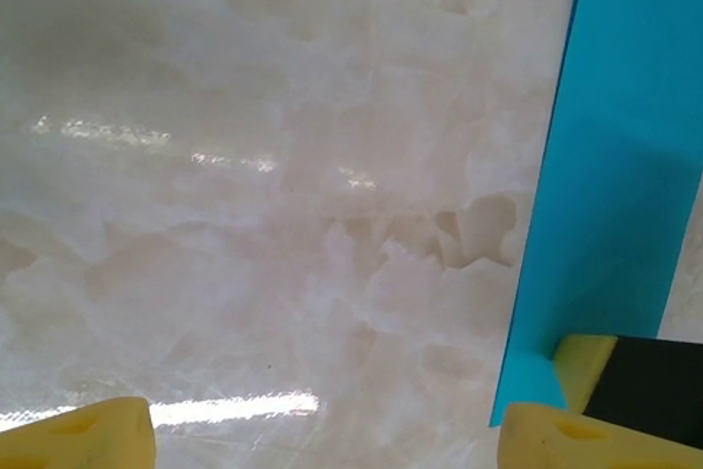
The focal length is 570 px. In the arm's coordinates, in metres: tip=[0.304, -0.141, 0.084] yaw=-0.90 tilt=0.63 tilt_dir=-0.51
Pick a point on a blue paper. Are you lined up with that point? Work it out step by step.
Blue paper: at (657, 25)
Where the gripper would land if lowered vertically: (178, 297)
Error right in the picture ~ 0.207 m
Error up in the picture ~ 0.081 m
Picture right, in the arm's axes = (cos(yaw), sin(yaw)) = (cos(-0.90), sin(-0.90)) = (0.622, -0.783)
Picture up, in the arm's axes = (-sin(yaw), cos(yaw)) = (0.783, 0.622)
Move = error right * picture right + error up * picture up = 0.207 * (0.622, -0.783) + 0.081 * (0.783, 0.622) = (0.192, -0.112) m
New position = tip + move = (0.304, -0.141) + (0.192, -0.112) = (0.496, -0.253) m
Length of the move = sqrt(0.192**2 + (-0.112)**2) = 0.222 m
Lined up (within 0.02 m)? 0.222 >= 0.02, so no
